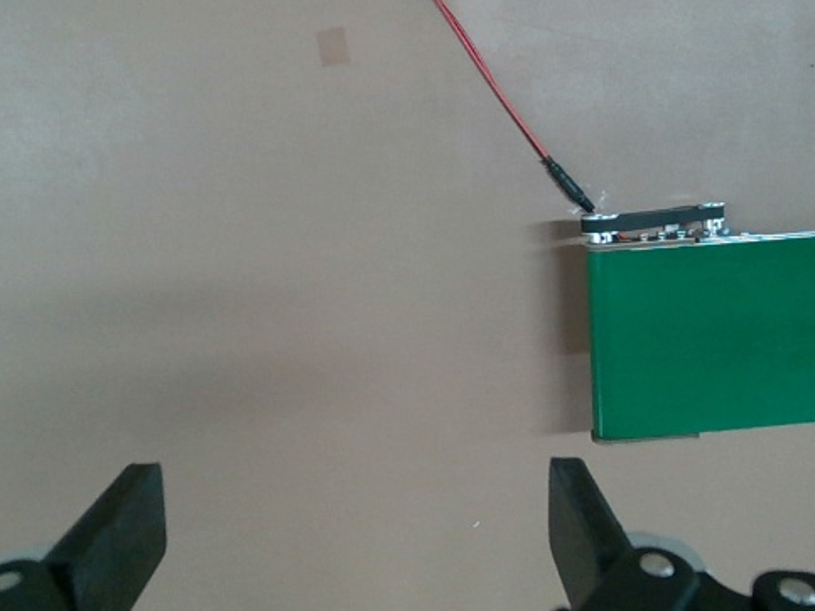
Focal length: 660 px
Report the distance the long dark green conveyor belt at (770, 329) lies ahead of the fingertips along the gripper's heading. (in cm)
=> 33.2 cm
sideways offset the long dark green conveyor belt at (770, 329) vs gripper
(in cm)
=> right: 29.2 cm
